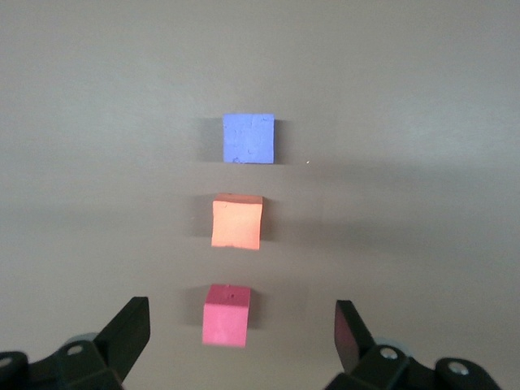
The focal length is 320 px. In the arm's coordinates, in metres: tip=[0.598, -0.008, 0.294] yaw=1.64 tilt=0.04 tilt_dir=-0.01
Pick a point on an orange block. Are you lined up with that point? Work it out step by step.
Orange block: at (237, 213)
Where the gripper would land: (255, 223)
Gap right in the image: about -0.022 m
Gap up in the image: about 0.014 m
Image right, in the arm's axes = (cos(yaw), sin(yaw)) = (cos(1.64), sin(1.64)) = (-0.069, 0.998)
Image up, in the arm's axes = (-sin(yaw), cos(yaw)) = (-0.998, -0.069)
Move = gap right * image right + gap up * image up = -0.022 * (-0.069, 0.998) + 0.014 * (-0.998, -0.069) = (-0.012, -0.023) m
Goal = tip + move = (0.598, -0.008) + (-0.012, -0.023) = (0.586, -0.031) m
Length of the move = sqrt((-0.012)^2 + (-0.023)^2) = 0.026 m
Lined up (within 0.02 m)? 0.026 >= 0.02, so no
